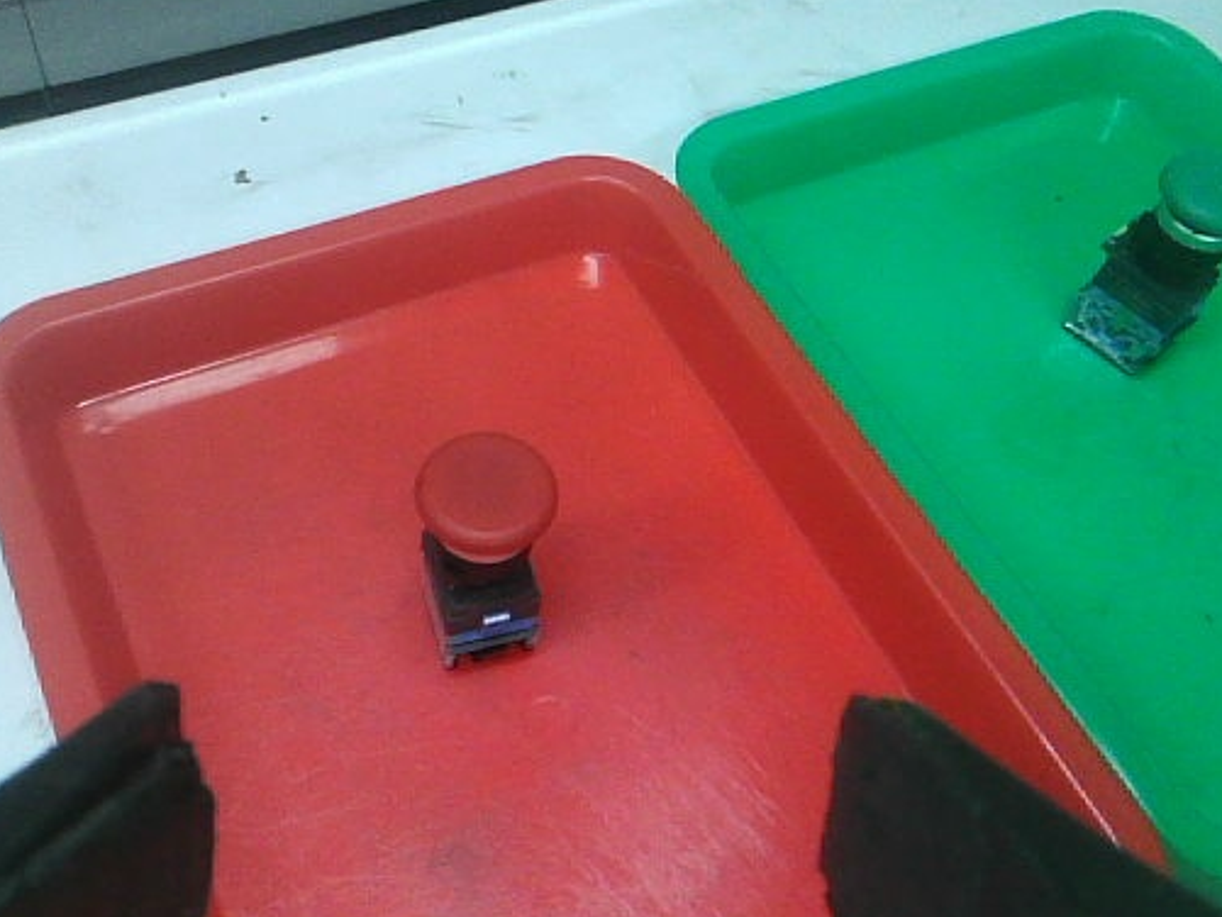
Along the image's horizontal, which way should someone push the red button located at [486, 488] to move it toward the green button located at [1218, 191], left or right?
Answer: right
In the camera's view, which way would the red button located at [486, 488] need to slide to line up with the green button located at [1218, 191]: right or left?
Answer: right
